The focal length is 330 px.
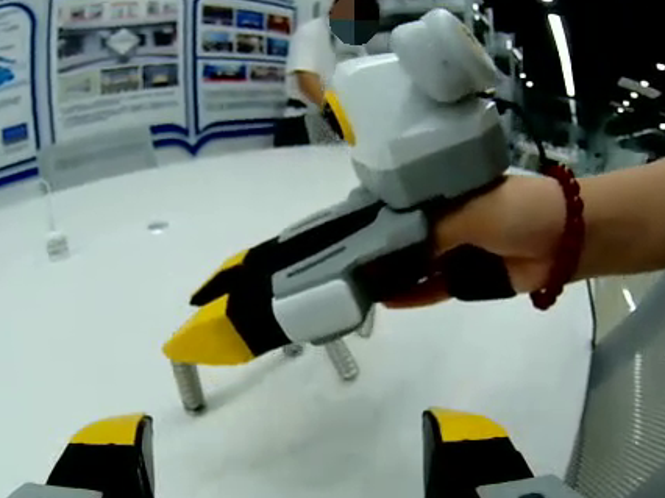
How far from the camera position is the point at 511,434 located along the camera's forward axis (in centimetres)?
18.6

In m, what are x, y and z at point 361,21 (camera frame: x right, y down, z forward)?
(0.177, -1.061, 1.283)

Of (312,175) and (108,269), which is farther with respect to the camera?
(312,175)

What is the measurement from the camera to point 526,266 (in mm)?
142

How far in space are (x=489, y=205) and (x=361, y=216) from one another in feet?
0.217

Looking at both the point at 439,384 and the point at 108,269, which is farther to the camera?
the point at 108,269

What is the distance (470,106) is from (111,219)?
0.614m

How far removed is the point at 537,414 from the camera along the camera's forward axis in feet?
0.655

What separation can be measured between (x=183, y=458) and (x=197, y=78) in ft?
8.018

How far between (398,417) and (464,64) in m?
0.209

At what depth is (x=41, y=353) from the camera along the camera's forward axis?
0.202m

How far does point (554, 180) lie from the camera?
122 mm

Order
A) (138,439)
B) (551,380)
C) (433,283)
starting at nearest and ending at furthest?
1. (138,439)
2. (433,283)
3. (551,380)

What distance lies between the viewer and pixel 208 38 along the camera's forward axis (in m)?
1.924

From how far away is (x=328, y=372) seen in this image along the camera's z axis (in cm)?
24.3

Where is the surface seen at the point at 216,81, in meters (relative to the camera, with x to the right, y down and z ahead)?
(-0.816, -1.255, 2.123)

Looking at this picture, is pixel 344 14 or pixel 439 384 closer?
pixel 439 384

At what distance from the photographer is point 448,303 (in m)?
0.340

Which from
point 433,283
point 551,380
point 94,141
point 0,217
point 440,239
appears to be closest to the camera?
point 440,239

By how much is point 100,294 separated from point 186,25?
90.59 inches

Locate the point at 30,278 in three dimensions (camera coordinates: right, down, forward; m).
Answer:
(-0.406, 0.037, 0.309)

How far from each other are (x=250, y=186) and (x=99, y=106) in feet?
5.494

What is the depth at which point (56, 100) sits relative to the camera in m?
1.319
